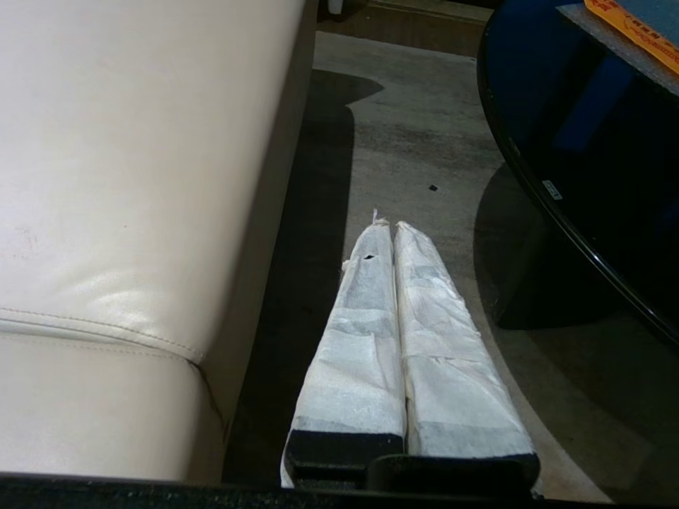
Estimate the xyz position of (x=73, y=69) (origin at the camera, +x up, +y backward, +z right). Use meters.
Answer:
(0.181, -0.453, -0.261)

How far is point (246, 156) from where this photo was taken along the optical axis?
16.84 inches

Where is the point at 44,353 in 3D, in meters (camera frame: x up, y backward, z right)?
(-0.065, -0.298, -0.193)

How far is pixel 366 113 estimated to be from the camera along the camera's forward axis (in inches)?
46.64

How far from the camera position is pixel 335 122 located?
115.2 centimetres

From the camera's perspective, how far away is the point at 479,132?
1.183 m

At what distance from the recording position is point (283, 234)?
0.918 meters

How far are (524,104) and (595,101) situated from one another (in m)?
0.100

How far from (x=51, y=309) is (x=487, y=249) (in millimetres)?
820

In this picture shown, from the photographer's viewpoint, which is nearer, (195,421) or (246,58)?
(195,421)

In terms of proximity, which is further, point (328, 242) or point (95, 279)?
point (328, 242)

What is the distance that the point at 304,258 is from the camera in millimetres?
893

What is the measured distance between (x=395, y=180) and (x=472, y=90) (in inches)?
18.02

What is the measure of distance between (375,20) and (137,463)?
1.521m

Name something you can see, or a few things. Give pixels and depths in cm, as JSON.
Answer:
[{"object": "cream leather sofa", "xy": [71, 176], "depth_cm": 37.9}]

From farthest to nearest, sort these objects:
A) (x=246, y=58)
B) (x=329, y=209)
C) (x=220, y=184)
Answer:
(x=329, y=209), (x=246, y=58), (x=220, y=184)

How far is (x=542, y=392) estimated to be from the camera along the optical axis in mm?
778

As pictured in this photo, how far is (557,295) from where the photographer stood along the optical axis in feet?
2.387
